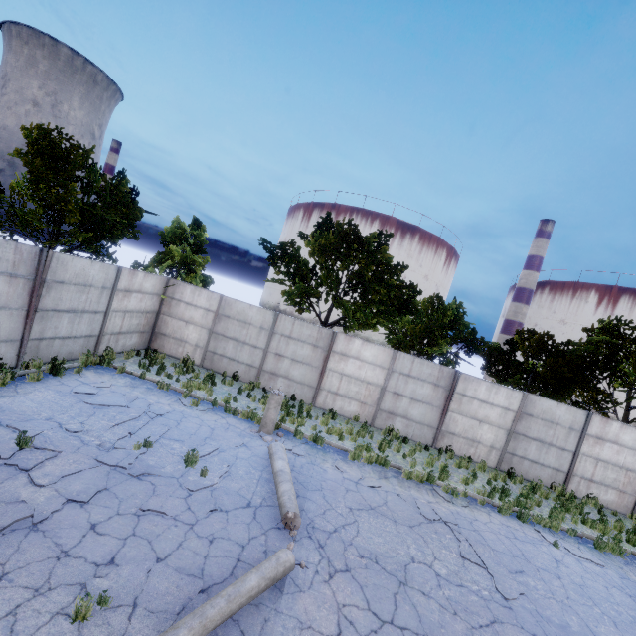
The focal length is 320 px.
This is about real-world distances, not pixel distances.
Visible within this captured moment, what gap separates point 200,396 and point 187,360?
13.5 feet

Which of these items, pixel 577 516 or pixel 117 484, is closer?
pixel 117 484

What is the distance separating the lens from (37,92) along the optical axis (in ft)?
235

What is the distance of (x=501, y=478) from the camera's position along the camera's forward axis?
13008 millimetres

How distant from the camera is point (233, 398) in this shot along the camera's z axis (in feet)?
41.0

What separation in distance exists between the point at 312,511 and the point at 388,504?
2492 mm

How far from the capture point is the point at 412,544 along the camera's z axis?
24.0 ft

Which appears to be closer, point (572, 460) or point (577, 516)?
point (577, 516)

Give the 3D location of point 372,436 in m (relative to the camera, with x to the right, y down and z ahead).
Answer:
(2.22, 4.87, 13.05)

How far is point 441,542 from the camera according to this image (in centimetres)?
774

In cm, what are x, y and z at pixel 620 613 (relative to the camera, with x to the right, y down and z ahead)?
(684, 668, 718)

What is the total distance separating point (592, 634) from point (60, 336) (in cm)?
1591

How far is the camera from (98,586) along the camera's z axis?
431cm

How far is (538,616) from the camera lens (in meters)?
6.31

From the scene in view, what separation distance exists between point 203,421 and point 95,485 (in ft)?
13.3

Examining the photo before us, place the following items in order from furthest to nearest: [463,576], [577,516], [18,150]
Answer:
[18,150] → [577,516] → [463,576]

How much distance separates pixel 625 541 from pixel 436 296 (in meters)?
13.3

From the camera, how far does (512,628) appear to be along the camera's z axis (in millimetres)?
5820

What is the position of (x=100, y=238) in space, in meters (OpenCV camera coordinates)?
(-10.55, -3.84, 15.45)

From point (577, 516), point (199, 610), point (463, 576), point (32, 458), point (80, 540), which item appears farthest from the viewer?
point (577, 516)

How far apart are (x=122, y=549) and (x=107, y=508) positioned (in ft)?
3.24

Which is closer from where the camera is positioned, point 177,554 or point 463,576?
point 177,554

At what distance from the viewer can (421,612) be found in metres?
5.55
